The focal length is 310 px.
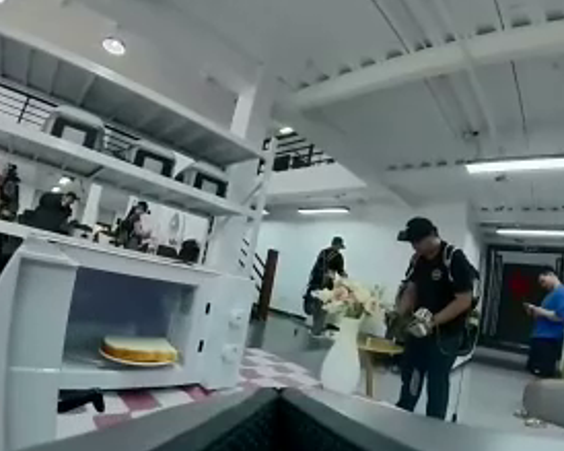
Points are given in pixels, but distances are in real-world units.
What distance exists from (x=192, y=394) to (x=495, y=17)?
2.57 m

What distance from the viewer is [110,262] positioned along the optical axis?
46.8 centimetres

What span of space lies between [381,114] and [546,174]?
7.767 ft

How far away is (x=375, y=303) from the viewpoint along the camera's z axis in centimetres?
71.8

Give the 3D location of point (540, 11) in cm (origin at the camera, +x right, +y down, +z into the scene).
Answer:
(164.2, -139.1, 140.9)

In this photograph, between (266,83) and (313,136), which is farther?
(313,136)

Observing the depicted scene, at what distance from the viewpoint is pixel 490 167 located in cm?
268.4

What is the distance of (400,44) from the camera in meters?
2.13

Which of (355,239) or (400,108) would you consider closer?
(400,108)

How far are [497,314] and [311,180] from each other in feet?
13.87

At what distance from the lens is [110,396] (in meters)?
0.46

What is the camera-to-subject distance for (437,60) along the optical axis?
1989 mm

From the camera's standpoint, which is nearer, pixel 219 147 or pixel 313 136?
pixel 219 147

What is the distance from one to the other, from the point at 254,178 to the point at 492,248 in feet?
16.96

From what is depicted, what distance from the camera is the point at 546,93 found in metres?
2.04

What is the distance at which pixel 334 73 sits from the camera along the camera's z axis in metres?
2.65

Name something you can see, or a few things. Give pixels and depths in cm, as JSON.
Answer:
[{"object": "microwave", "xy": [77, 320], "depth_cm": 54.1}, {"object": "food", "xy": [138, 351], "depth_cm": 49.9}]

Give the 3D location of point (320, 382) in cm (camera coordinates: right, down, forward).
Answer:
(10.6, 43.8, 80.4)
